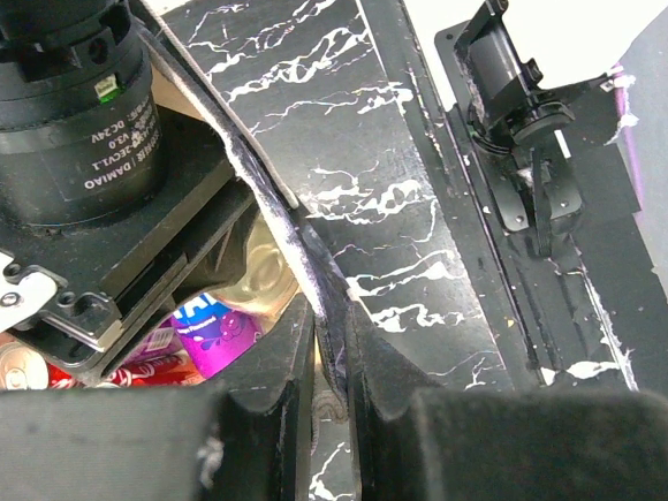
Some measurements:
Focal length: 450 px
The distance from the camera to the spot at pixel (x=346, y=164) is 0.425 m.
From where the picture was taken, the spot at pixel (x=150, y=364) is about 0.349 m away.
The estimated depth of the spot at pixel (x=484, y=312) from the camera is 0.398 m.
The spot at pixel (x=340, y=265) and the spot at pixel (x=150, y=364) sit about 0.179 m from each other.
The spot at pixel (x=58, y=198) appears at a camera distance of 0.124 m.
